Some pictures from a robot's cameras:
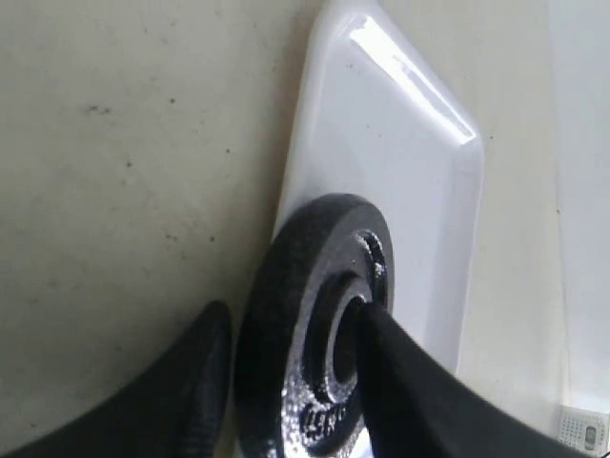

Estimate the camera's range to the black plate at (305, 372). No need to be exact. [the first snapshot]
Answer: approximately 13 centimeters
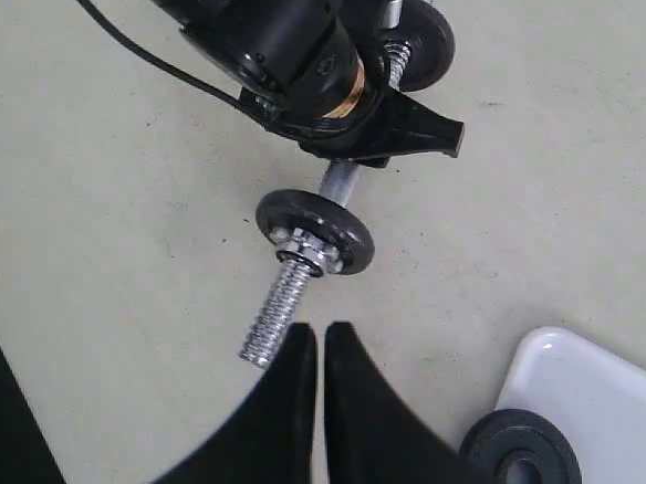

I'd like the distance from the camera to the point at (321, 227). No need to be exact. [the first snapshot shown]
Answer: approximately 13 centimeters
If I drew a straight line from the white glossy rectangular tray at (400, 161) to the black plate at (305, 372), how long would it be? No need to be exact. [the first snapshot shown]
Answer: approximately 13 centimeters
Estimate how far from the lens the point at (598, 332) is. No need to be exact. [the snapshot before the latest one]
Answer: approximately 92 centimeters
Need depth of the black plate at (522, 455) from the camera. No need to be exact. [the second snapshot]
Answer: approximately 39 centimeters
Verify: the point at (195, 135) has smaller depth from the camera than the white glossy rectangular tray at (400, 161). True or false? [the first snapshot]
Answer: true
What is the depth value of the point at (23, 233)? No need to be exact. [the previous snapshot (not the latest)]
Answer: approximately 9 centimeters
